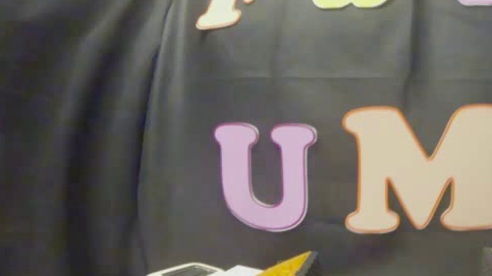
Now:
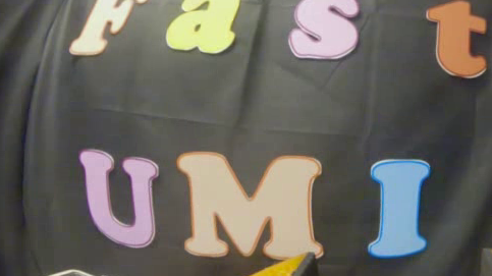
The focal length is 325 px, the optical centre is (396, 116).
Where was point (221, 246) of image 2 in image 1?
[391, 219]
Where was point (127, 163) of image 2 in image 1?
[277, 132]
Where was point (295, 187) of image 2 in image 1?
[482, 141]
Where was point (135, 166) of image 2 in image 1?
[288, 134]
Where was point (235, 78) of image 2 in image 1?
[401, 29]
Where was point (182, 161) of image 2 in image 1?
[349, 120]
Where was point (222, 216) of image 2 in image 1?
[396, 181]
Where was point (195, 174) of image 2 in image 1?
[364, 134]
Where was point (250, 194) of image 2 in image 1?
[429, 151]
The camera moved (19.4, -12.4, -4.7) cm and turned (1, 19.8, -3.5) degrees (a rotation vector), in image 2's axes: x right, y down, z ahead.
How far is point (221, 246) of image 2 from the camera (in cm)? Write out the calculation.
In image 1: (391, 219)
Lens distortion: too large to triangulate
Depth: about 70.2 cm
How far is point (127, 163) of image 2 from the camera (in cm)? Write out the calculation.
In image 1: (277, 132)
Lens distortion: too large to triangulate
Depth: about 64.8 cm
